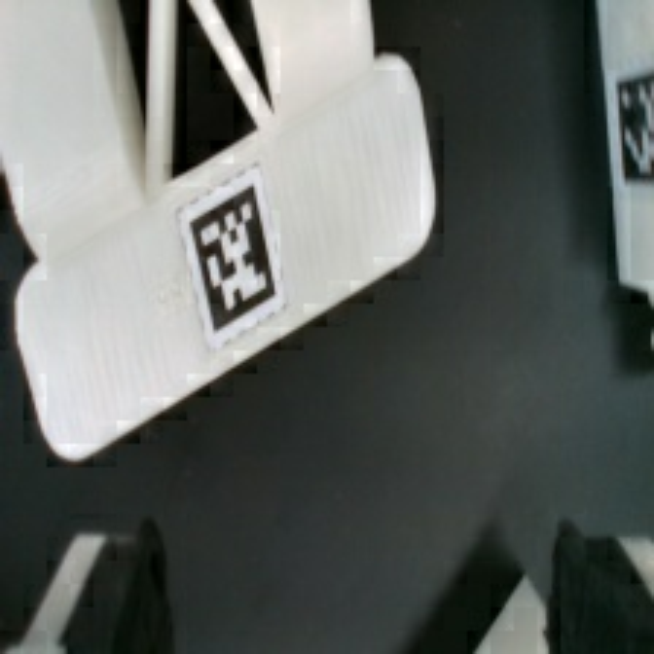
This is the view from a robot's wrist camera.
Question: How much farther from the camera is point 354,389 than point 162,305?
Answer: Roughly 3.1 cm farther from the camera.

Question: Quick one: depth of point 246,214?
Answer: I'd say 13.8 cm.

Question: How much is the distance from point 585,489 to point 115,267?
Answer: ~17.5 cm

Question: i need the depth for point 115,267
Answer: Roughly 13.5 cm.

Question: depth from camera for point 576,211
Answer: Close to 17.0 cm.

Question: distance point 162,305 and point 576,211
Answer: Roughly 14.6 cm.

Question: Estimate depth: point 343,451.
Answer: Around 17.0 cm.

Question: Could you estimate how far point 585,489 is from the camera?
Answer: 18.2 cm or so.

